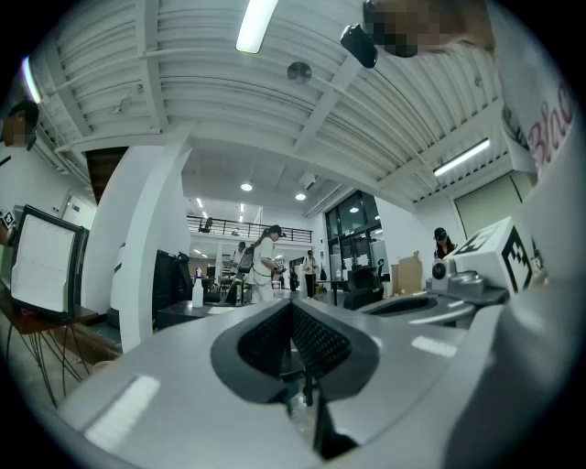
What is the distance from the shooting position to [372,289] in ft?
2.543

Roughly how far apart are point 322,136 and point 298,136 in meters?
0.313

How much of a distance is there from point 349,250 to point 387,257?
6.521ft

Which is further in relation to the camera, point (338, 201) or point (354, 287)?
point (338, 201)

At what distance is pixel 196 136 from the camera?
3.870 feet

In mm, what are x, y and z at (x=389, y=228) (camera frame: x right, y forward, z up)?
(3027, 3825, 178)

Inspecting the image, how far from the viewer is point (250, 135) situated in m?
1.422

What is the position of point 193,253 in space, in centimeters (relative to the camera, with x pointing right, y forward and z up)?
(-483.0, 584.7, -92.9)

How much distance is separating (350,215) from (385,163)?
416.1 centimetres

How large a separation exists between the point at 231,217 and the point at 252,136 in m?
6.538

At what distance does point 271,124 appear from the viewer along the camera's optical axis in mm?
1360

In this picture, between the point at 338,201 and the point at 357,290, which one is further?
the point at 338,201

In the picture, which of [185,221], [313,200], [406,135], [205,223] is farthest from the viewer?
[313,200]

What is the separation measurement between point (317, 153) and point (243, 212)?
6162 mm

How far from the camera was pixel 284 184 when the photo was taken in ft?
20.872

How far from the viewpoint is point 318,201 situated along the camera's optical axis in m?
6.982

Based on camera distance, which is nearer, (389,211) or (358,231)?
(389,211)

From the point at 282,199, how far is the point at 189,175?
4738 mm

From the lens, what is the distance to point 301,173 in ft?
18.656

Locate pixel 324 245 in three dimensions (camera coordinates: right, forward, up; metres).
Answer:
(1.547, 6.669, -0.579)

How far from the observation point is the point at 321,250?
6784mm

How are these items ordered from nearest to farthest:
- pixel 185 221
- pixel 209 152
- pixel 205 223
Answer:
pixel 185 221 → pixel 209 152 → pixel 205 223

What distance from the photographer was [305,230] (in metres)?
7.232
